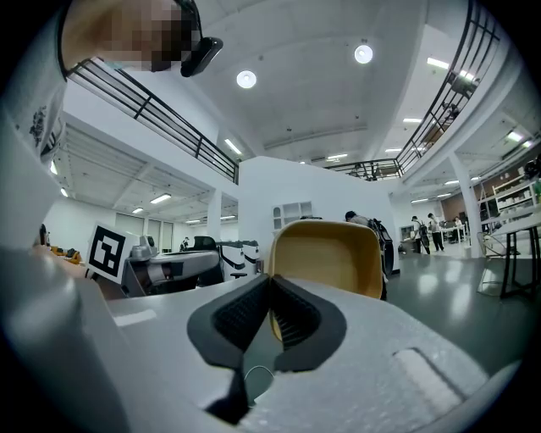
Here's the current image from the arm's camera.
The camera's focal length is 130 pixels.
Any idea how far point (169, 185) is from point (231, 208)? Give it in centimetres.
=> 263.7
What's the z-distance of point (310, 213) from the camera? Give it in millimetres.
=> 2704
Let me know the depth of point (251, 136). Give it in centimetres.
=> 493.1
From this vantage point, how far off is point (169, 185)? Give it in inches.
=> 113.4
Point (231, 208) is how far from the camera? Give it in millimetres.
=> 5232
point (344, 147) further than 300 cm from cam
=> Yes.
